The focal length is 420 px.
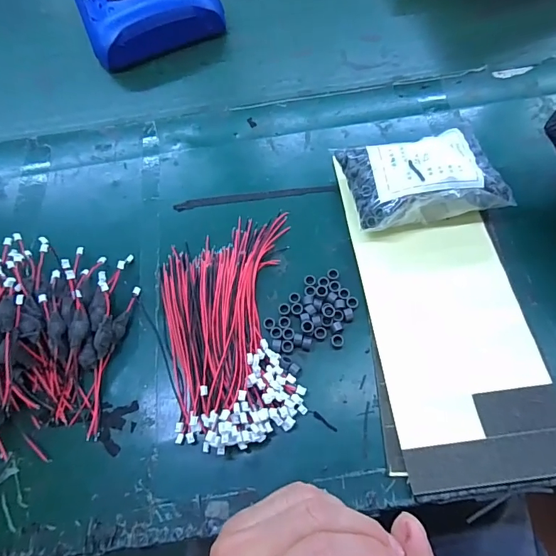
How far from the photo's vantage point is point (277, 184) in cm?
41.8

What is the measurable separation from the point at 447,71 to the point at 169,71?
331 millimetres

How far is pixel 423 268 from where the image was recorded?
37.2cm

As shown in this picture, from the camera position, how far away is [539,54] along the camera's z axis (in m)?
0.46

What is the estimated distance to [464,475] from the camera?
30.1 cm

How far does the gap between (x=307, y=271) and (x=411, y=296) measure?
9.1cm

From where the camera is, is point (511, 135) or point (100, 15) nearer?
point (511, 135)

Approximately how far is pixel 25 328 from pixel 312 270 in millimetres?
234

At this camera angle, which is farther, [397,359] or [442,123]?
[442,123]

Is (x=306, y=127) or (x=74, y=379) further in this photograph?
(x=306, y=127)

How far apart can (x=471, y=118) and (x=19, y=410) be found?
498 mm

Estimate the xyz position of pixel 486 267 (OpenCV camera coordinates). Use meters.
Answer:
(0.180, -0.010, 0.364)

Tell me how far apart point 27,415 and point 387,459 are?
0.27 metres

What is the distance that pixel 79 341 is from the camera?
342 mm

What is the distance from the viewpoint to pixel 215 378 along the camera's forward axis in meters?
0.33

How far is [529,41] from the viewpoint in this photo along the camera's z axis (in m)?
0.48

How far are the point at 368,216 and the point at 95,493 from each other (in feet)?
0.97

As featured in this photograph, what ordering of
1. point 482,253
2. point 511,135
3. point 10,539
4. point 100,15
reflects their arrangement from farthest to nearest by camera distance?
point 100,15, point 511,135, point 482,253, point 10,539

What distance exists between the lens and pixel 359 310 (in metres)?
0.36

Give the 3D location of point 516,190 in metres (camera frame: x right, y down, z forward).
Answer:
(0.231, -0.086, 0.402)

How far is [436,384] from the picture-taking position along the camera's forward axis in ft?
1.08

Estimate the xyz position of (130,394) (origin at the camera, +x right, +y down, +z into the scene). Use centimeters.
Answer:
(-11.8, 9.1, 34.3)

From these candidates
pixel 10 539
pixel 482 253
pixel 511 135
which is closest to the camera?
pixel 10 539
